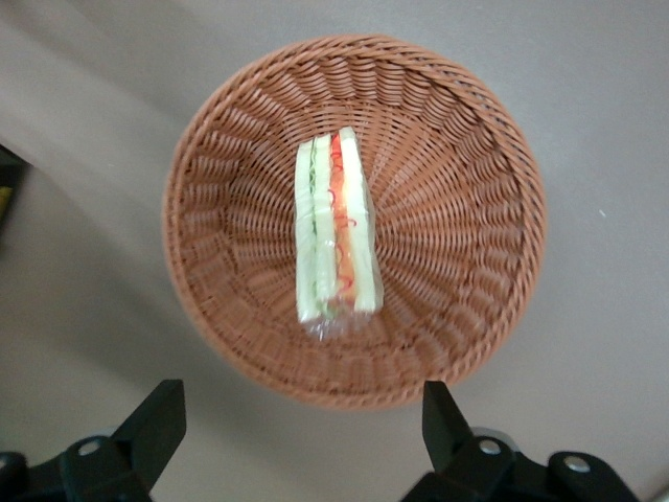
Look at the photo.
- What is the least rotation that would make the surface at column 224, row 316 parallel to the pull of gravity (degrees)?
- 35°.
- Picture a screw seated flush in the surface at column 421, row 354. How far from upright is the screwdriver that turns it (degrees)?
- 60°.
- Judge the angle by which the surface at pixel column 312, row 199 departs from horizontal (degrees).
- 48°.
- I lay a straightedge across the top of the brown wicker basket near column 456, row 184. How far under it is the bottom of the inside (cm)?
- 4.2 cm.
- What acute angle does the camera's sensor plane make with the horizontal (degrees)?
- 16°.
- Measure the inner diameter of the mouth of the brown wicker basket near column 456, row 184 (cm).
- 27.4 cm.
